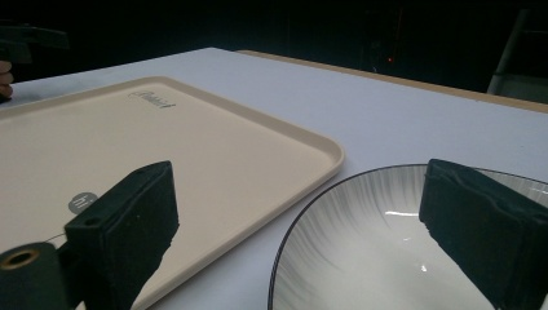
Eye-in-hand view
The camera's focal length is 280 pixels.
The plate seen at (362, 246) and point (349, 119) are 19 centimeters apart.
Point (451, 26) and point (500, 118) are 146 centimeters apart.
Point (520, 146) and point (374, 120) are 13 centimeters apart.
